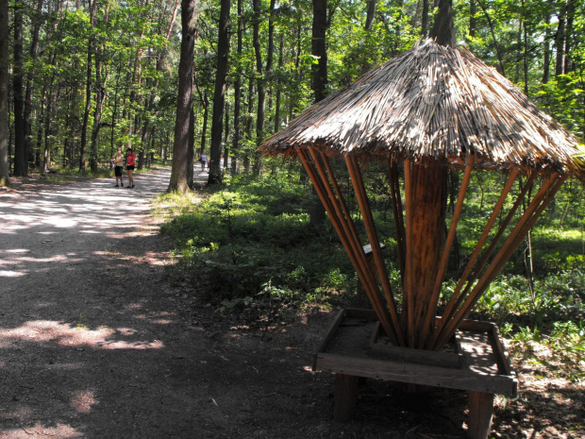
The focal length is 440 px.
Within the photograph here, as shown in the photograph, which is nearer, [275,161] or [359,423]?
[359,423]

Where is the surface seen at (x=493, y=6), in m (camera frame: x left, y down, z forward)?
(-4.73, -5.01, 10.41)

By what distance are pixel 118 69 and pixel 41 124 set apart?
5920 millimetres

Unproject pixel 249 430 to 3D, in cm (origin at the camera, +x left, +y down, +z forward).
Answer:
(36, 176, 370)

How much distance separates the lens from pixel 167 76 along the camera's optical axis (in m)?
31.6

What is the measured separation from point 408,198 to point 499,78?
1.61m

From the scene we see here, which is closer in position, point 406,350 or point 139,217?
point 406,350

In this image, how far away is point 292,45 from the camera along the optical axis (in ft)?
90.9

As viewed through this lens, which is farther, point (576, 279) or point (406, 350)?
point (576, 279)

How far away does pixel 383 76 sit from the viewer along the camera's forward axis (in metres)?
4.11

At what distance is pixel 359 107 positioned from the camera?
376 cm

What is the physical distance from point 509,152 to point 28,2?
27710mm

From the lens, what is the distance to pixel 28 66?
17219mm

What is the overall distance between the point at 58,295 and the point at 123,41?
2364 cm

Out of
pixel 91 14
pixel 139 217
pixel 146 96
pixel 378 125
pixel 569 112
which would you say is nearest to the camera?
pixel 378 125

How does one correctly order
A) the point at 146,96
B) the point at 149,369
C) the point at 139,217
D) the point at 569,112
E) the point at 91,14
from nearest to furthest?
the point at 149,369, the point at 569,112, the point at 139,217, the point at 91,14, the point at 146,96

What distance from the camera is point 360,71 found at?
9.08 metres

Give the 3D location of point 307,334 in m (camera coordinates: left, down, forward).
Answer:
(-0.20, 1.55, 5.96)

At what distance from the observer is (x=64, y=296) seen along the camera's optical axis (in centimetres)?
612

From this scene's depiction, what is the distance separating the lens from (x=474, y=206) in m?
15.2

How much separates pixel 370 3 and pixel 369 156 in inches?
516

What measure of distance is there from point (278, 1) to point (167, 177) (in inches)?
561

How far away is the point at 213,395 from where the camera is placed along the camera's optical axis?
14.0ft
